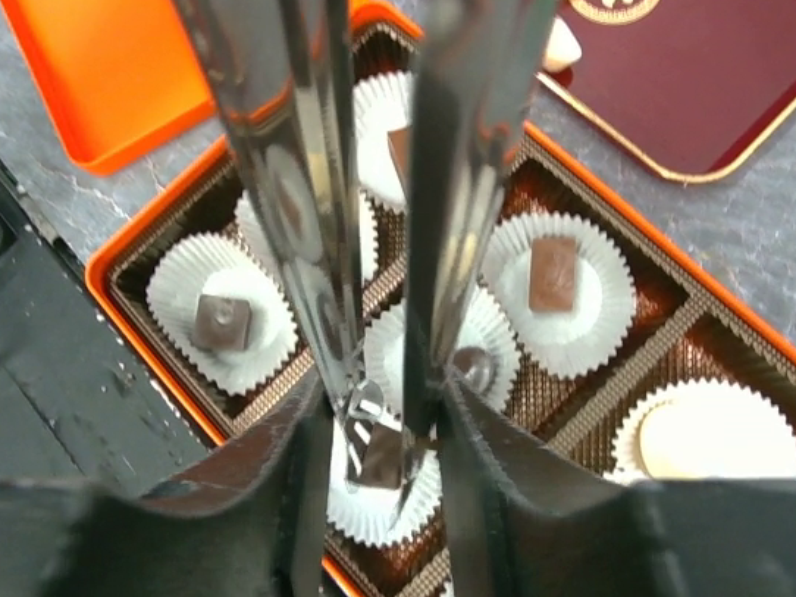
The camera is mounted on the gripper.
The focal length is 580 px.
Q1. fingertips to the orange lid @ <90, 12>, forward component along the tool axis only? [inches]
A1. approx. 11.7in

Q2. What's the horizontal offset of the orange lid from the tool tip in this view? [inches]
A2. left by 7.5in

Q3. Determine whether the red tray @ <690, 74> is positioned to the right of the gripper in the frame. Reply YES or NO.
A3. YES

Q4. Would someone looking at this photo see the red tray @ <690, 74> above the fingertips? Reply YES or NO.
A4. YES

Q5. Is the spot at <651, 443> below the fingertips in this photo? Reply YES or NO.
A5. YES

